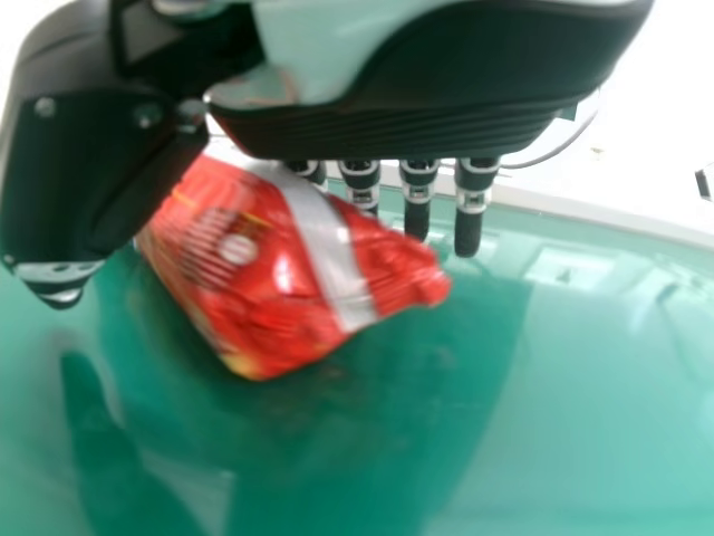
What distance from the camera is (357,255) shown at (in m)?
0.133

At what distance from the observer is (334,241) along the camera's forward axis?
131 mm

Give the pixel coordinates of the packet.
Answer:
(285, 261)
